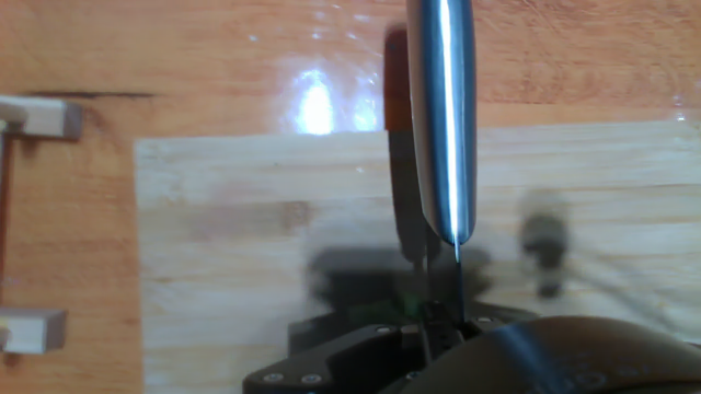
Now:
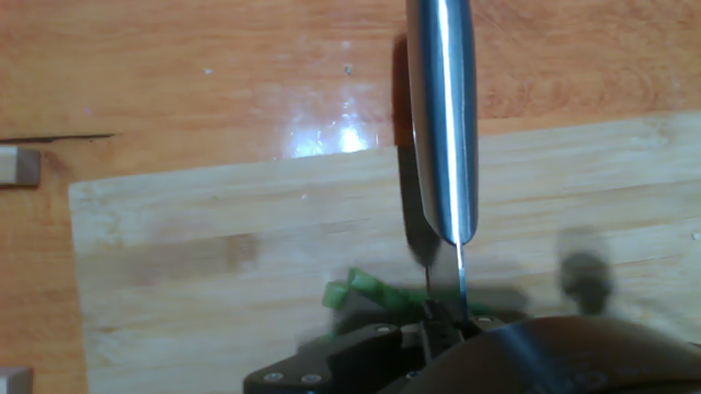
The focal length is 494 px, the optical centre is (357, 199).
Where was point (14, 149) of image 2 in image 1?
[60, 103]
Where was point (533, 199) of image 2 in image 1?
[560, 185]
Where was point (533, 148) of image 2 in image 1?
[564, 136]
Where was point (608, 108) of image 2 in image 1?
[637, 102]
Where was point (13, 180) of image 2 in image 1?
[60, 133]
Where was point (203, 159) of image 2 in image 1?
[242, 124]
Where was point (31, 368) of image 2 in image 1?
[64, 311]
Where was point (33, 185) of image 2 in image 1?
[74, 139]
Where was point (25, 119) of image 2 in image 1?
[69, 73]
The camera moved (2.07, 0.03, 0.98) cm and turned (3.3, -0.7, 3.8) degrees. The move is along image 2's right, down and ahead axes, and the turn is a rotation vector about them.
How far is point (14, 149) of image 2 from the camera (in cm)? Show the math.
Same point in image 1: (60, 103)
Lens distortion: small
Without the rotation = (60, 103) rotated by (-3.3, 0.7, -3.8) degrees = (66, 152)
Shift in x = 66 − 14 = 52 px
Pixels from centre = 66 − 357 = -291 px
Depth = (focal length × move right − pixels from centre × move ahead) ÷ shift = (494 × 2.07 − (-291) × 0.98) ÷ 52 = (1022.58 − (-285.18)) ÷ 52 = 1307.76 ÷ 52 = 25.1 cm
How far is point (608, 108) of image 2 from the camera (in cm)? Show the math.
Same point in image 1: (637, 102)
Lens distortion: small
Without the rotation = (637, 102) rotated by (-3.3, 0.7, -3.8) degrees = (636, 112)
Shift in x = 636 − 608 = 28 px
Pixels from centre = 636 − 357 = 279 px
Depth = (focal length × move right − pixels from centre × move ahead) ÷ shift = (494 × 2.07 − 279 × 0.98) ÷ 28 = (1022.58 − 273.42) ÷ 28 = 749.16 ÷ 28 = 26.8 cm
